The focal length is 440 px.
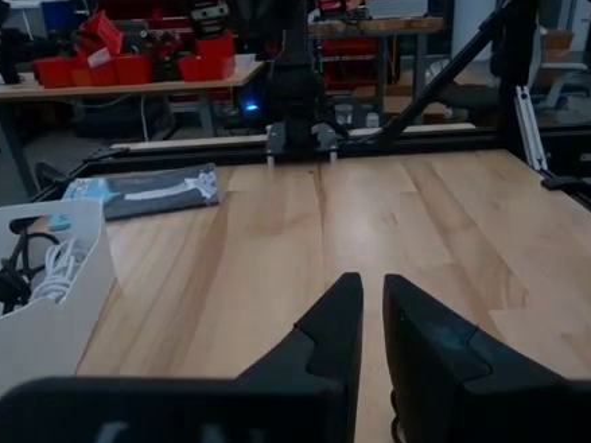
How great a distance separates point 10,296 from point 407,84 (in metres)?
2.776

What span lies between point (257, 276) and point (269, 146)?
368 mm

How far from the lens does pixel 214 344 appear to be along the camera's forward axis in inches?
14.60

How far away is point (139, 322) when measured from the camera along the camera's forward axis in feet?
1.335

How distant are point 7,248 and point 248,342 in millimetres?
261

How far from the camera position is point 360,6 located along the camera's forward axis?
7.289 feet

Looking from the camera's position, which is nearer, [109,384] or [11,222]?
[109,384]

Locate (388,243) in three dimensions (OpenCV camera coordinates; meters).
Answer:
(0.108, 0.025, 0.495)

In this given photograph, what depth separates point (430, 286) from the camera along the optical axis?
1.364ft

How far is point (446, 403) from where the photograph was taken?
0.212 ft

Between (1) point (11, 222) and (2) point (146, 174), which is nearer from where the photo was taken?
(1) point (11, 222)

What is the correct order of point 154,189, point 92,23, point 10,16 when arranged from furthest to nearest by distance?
point 10,16, point 92,23, point 154,189

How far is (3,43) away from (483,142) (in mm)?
2735

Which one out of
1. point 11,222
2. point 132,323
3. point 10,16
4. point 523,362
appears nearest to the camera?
point 523,362

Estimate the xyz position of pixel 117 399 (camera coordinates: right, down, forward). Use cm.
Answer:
(-1.3, 1.4, 3.4)

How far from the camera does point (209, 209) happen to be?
24.53 inches

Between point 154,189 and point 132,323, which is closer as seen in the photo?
point 132,323

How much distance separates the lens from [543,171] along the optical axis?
25.24 inches

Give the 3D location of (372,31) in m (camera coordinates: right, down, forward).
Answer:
(0.375, -0.922, 2.084)

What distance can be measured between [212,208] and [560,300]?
447mm

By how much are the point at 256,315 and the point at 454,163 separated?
1.540ft

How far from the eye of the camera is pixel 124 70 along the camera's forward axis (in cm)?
206.2

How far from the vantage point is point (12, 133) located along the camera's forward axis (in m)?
2.486
